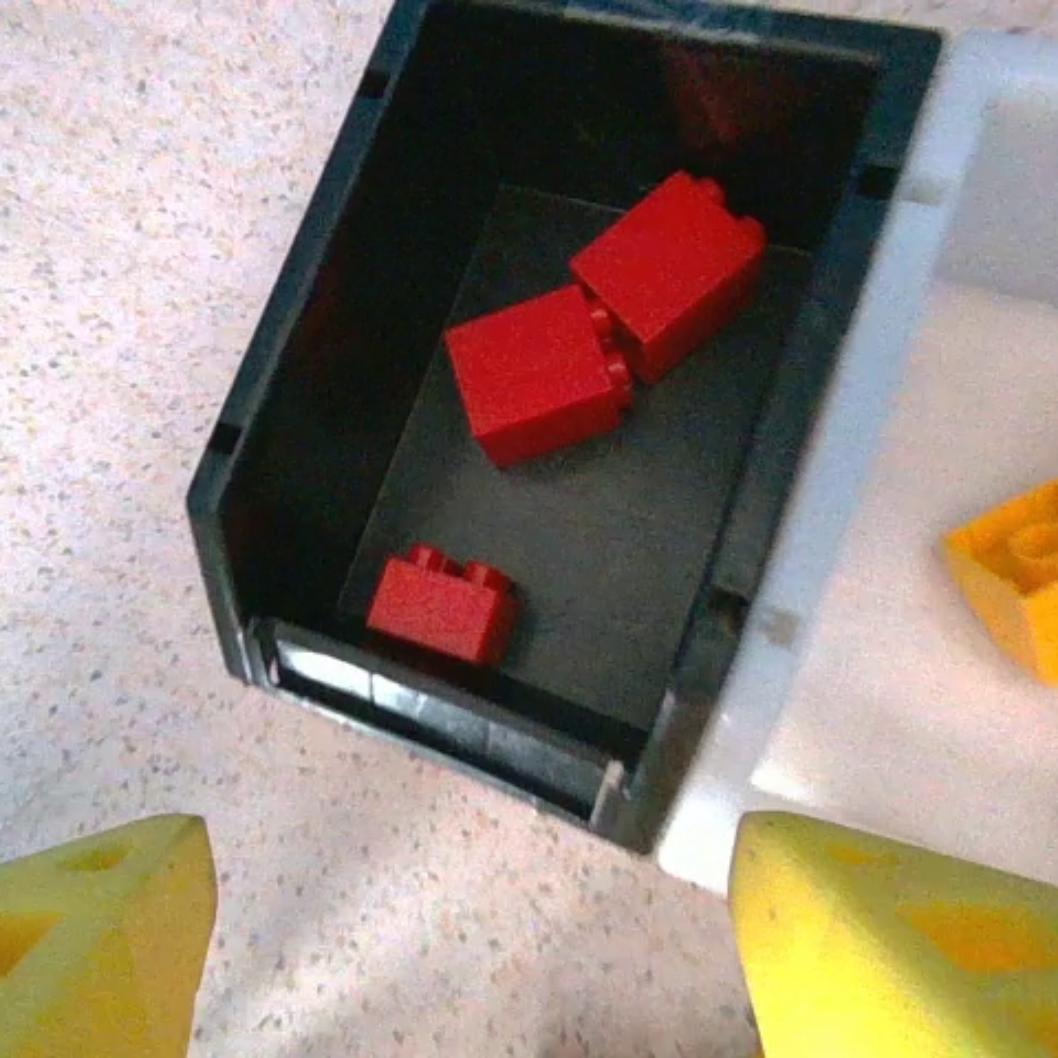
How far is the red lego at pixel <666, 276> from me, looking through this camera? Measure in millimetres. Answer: 219 mm
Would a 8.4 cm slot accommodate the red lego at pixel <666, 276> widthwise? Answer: Yes
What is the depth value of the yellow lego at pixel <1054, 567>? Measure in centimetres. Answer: 19.3 cm
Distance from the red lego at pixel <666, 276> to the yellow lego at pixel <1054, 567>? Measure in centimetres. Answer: 11.3 cm
